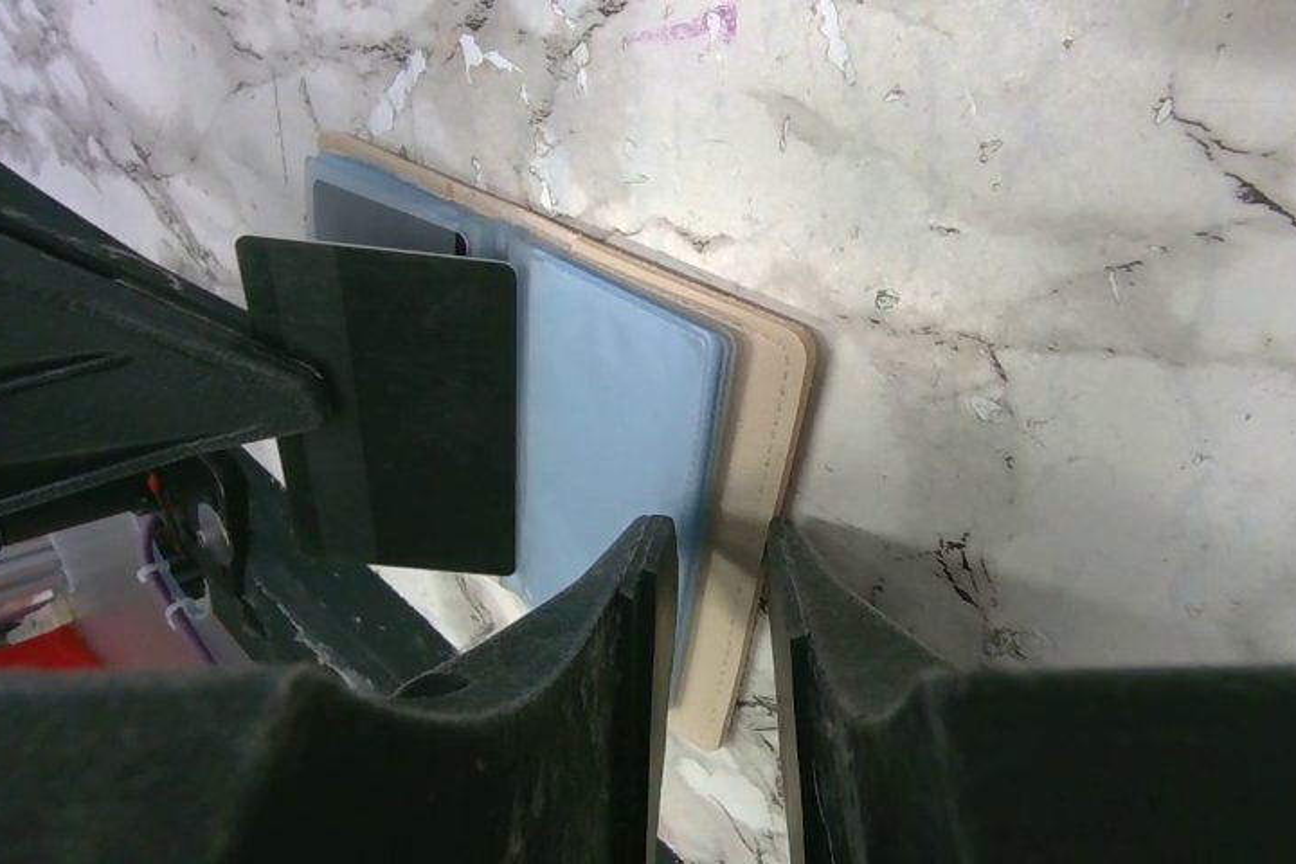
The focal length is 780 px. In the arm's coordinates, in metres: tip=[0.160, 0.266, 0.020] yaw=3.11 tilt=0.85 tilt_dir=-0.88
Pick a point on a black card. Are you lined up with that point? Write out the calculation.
Black card: pixel (396, 319)
Spot straight below the gripper: (735, 528)
Offset right in the picture ≈ -0.072 m
Offset up in the picture ≈ 0.039 m
Picture right, in the arm's axes = (cos(yaw), sin(yaw)) = (cos(3.11), sin(3.11)) = (-1.000, 0.032)
Picture up, in the arm's axes = (-sin(yaw), cos(yaw)) = (-0.032, -1.000)
Move = offset right × picture right + offset up × picture up = -0.072 × (-1.000, 0.032) + 0.039 × (-0.032, -1.000) = (0.071, -0.041) m
Target = tip + move = (0.160, 0.266) + (0.071, -0.041) = (0.231, 0.225) m
Length of the move = √(0.071² + (-0.041)²) = 0.082 m
Lined up (within 0.02 m)? 0.082 ≥ 0.02, so no
